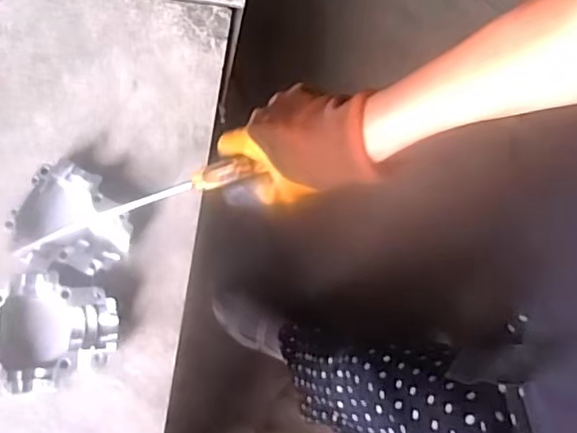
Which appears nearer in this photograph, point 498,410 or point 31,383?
point 498,410

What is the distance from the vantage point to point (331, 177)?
1.492ft

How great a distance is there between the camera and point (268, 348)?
1.17 meters

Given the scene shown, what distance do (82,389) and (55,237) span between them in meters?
0.19

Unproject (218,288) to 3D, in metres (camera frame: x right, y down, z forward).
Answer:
(-0.145, 0.143, 1.197)

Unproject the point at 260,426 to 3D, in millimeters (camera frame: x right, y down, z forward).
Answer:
(-57, 386, 1138)

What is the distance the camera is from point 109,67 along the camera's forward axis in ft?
2.67

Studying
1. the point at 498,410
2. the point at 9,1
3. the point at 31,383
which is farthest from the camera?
the point at 9,1

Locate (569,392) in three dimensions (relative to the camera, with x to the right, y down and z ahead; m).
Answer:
(0.161, 0.100, 0.377)

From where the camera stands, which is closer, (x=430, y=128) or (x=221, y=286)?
(x=430, y=128)

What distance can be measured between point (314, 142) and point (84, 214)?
1.335 feet

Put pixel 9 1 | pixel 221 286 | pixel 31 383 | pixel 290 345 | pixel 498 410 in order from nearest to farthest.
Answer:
pixel 498 410
pixel 31 383
pixel 9 1
pixel 290 345
pixel 221 286

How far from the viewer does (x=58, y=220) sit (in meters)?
0.72

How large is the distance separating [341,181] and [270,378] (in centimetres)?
83.6

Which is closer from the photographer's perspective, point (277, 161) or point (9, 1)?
point (277, 161)

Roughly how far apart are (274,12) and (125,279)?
90.4cm

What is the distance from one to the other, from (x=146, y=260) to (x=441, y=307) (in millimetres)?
702

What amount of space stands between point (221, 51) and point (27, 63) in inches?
11.23

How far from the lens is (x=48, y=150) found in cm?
77.2

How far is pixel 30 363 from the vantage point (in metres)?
0.69

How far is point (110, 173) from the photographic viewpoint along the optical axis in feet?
2.48

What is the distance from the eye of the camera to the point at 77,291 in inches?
27.54

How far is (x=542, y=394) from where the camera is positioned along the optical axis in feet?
1.31
